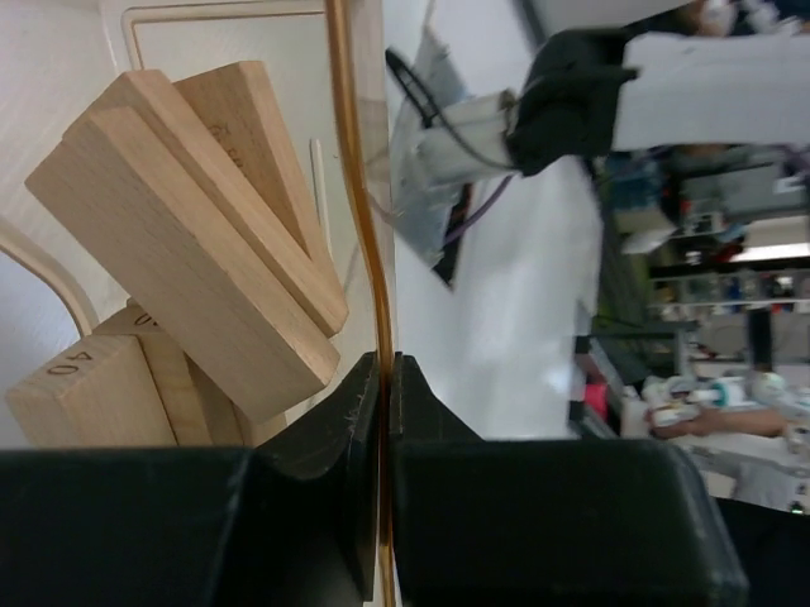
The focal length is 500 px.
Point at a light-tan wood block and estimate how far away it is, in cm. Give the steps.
Position in the image: (110, 182)
Edges: (69, 137), (313, 394)
Size in pixels = √((313 - 69)² + (394 - 137)²) = 354 px
True size ≈ 7.3 cm
Distance from the camera = focal length × true size / size in pixels = 500 × 7.3 / 354 = 10.3 cm
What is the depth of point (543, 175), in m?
0.694
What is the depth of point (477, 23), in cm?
53.4
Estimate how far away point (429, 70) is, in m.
0.442
